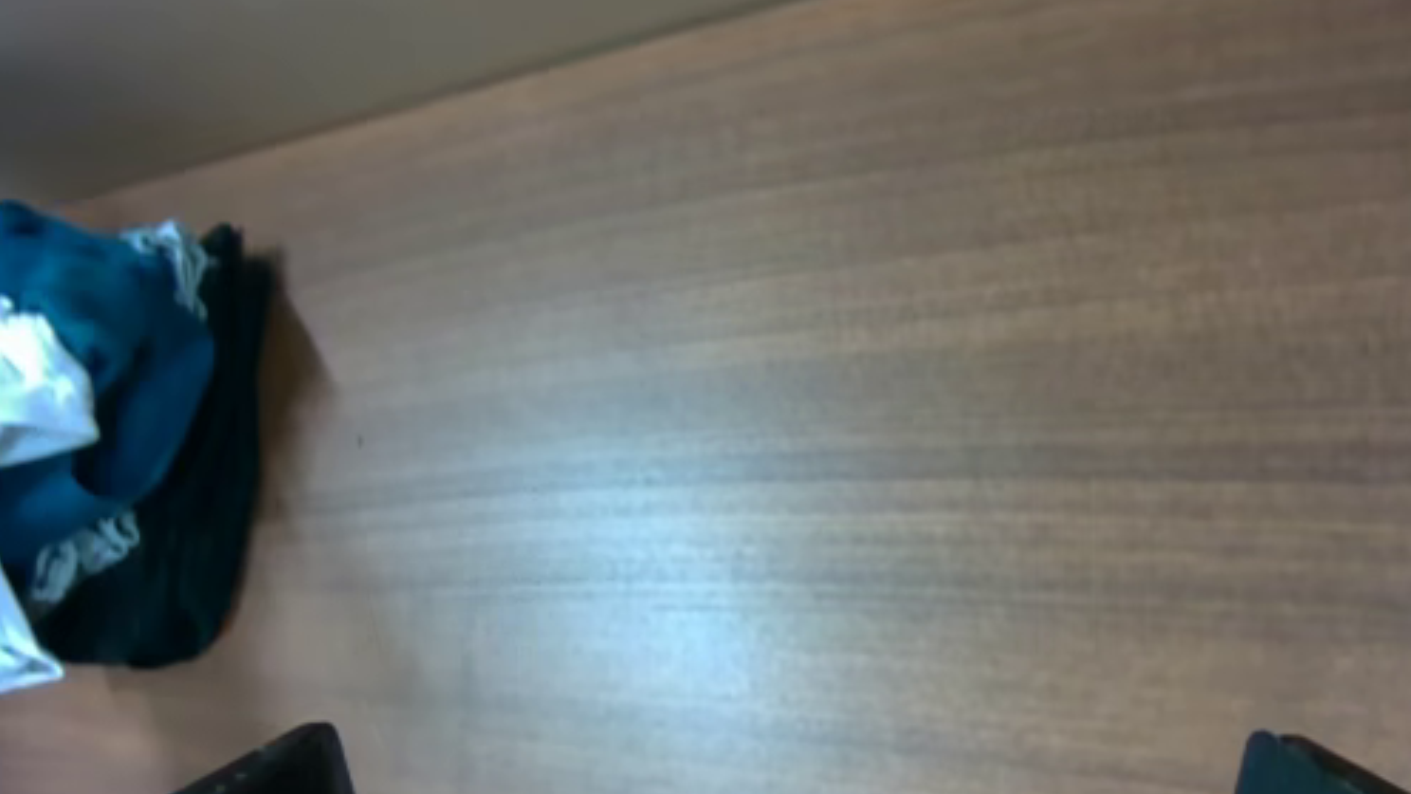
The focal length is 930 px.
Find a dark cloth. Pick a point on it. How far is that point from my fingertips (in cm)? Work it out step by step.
Where the fingertips would meet: pixel (810, 774), depth ~ 9.5 cm
Dark cloth: pixel (143, 613), depth ~ 48.5 cm
Forward = object depth - fingertip depth = 48.5 - 9.5 = 39.0 cm
Right of the fingertips ~ -35.5 cm
Down from the fingertips ~ 6.0 cm
Total distance = sqrt(forward**2 + right**2 + down**2) = sqrt(39.0**2 + (-35.5)**2 + 6.0**2) = 53.1 cm
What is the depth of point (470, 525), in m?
0.445
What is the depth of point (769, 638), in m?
0.366
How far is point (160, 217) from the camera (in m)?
0.629
